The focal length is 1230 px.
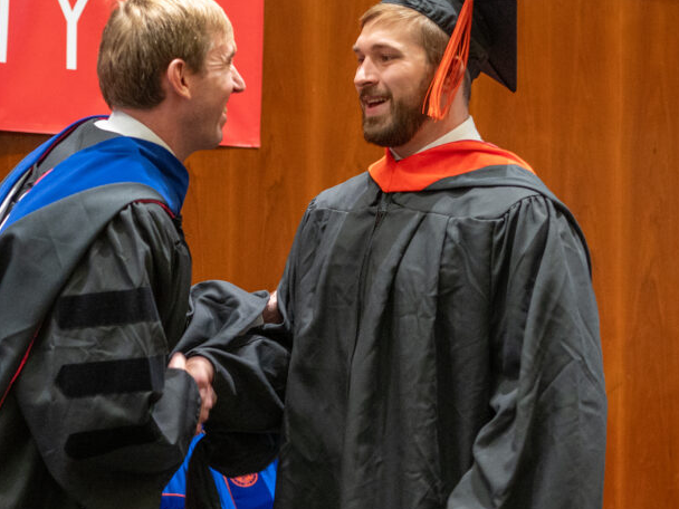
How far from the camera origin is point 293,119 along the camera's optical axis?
471 centimetres

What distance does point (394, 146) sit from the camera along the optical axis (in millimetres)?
2521

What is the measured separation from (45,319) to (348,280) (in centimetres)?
65

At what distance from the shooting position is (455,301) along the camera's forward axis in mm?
2303

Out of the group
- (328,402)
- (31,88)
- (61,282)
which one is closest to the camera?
(61,282)

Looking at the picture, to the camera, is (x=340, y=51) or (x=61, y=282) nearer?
(x=61, y=282)

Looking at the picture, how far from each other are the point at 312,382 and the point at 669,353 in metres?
3.18

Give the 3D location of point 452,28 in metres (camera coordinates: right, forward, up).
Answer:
(0.23, 2.52, 0.46)

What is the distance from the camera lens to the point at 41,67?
427cm

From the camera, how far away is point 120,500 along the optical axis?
2.07m

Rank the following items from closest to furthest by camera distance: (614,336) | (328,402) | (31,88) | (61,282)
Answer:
(61,282)
(328,402)
(31,88)
(614,336)

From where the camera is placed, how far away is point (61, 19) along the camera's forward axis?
4.31m

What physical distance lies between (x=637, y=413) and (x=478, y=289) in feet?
10.3

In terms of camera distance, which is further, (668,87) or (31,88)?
(668,87)

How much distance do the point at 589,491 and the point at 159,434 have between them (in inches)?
29.5

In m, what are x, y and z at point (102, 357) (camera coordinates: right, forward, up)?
(-0.39, 2.02, -0.17)

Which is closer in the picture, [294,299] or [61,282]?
[61,282]

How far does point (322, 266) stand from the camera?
2502 millimetres

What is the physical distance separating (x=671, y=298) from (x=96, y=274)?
12.2ft

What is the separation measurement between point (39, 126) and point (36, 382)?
94.9 inches

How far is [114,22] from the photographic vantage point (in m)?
2.31

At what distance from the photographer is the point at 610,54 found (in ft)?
17.0

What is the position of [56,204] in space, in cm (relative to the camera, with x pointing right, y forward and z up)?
(-48, 208, 8)
